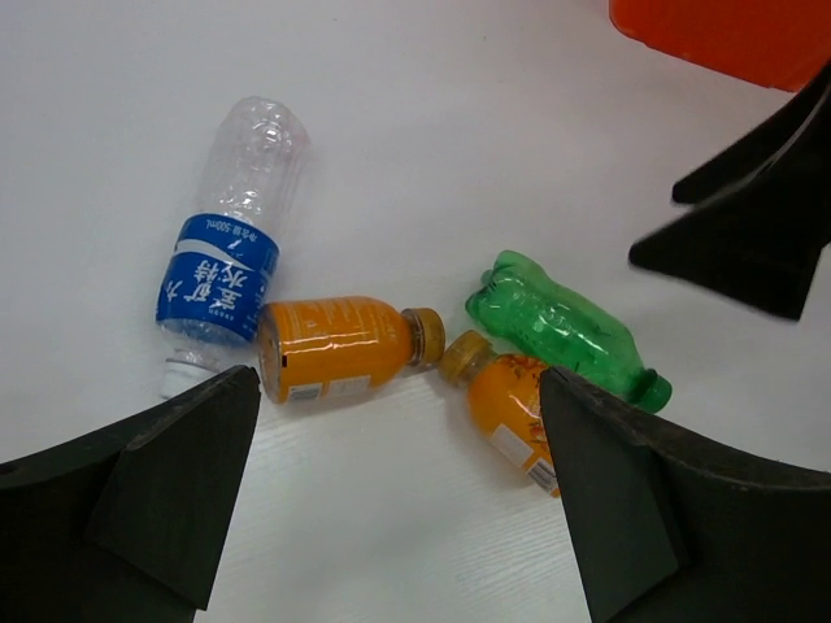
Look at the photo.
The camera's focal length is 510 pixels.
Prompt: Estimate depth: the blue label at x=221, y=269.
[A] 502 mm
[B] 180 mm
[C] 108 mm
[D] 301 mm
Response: D

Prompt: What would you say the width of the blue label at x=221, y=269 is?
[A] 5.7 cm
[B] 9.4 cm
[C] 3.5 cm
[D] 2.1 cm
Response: A

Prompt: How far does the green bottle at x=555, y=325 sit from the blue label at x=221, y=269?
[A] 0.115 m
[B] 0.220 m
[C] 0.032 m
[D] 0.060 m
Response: B

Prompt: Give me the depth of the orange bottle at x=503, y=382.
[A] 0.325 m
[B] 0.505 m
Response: A

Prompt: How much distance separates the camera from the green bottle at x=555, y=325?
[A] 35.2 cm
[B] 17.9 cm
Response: A

